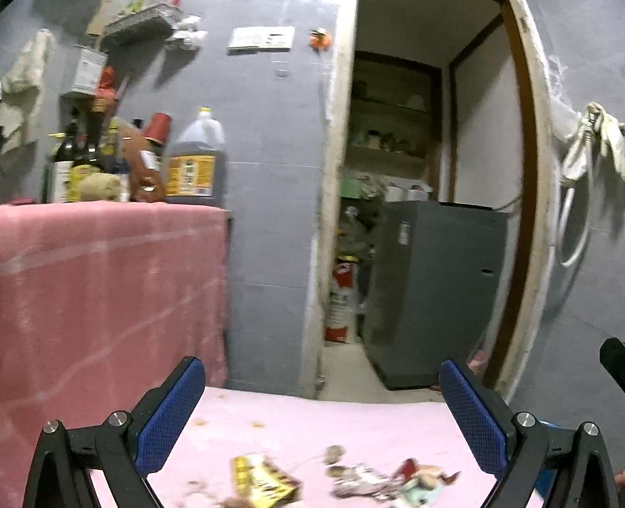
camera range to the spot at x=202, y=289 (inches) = 19
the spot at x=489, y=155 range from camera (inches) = 49
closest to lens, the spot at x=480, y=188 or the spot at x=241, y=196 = spot at x=241, y=196
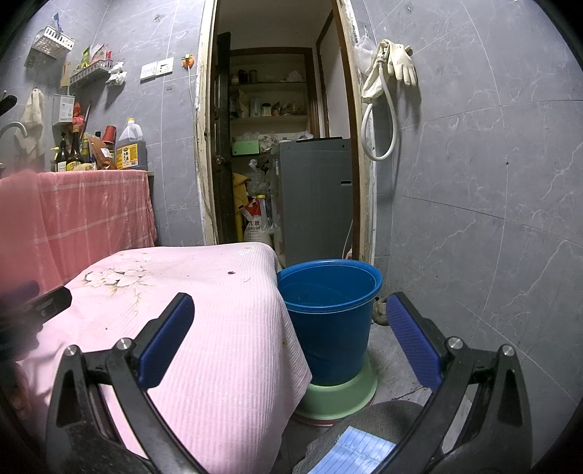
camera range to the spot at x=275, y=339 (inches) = 10
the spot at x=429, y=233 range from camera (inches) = 28
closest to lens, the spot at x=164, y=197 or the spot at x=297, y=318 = spot at x=297, y=318
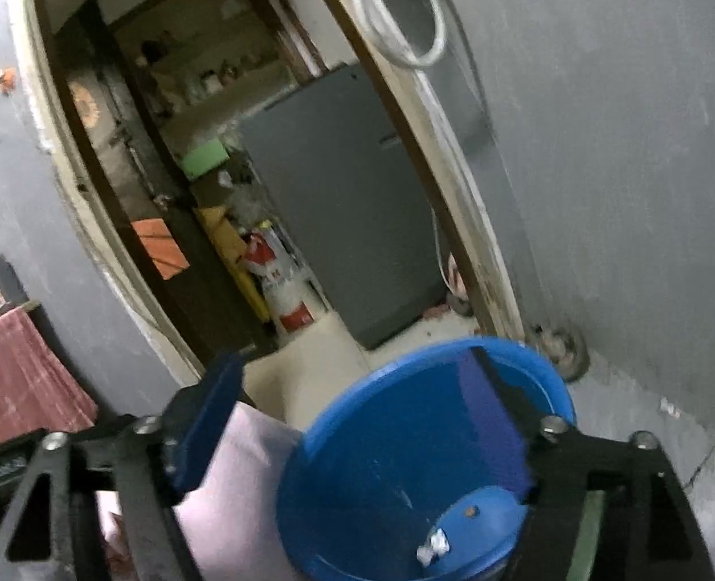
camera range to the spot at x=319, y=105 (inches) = 36
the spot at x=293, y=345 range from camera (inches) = 61
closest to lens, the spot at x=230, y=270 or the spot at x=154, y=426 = spot at x=154, y=426
